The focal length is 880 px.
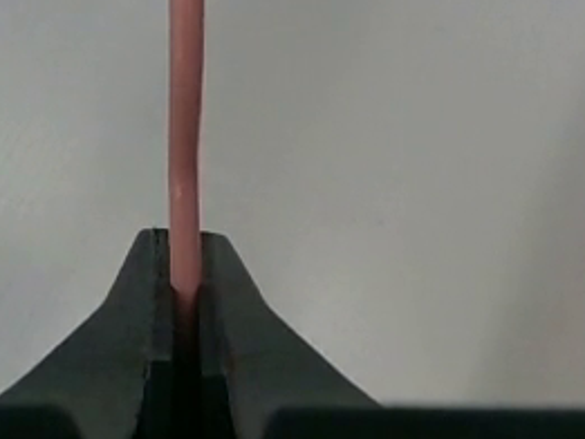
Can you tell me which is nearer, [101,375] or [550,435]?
[550,435]

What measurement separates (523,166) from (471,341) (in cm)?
8.8

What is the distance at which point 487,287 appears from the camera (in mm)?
441

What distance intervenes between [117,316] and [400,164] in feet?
1.132

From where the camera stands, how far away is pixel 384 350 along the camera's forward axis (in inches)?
17.24

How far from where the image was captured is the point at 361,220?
17.23 inches

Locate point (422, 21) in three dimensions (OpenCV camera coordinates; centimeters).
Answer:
(6.5, -9.9, 44.0)

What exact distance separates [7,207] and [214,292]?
13.52 inches

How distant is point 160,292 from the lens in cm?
11.2

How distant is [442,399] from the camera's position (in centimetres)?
43.9

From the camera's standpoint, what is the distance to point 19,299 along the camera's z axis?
0.429 metres

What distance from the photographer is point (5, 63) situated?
0.429m

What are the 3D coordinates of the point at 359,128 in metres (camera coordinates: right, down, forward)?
(0.033, -0.045, 0.438)

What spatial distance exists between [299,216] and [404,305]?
0.218 ft

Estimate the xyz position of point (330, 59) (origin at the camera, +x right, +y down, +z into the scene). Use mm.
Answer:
(19, -80, 438)

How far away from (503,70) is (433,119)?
1.67 inches

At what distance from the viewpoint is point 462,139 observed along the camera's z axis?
0.441 metres

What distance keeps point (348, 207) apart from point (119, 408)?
365 mm

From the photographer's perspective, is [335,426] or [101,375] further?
[101,375]

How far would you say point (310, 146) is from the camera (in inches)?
17.19
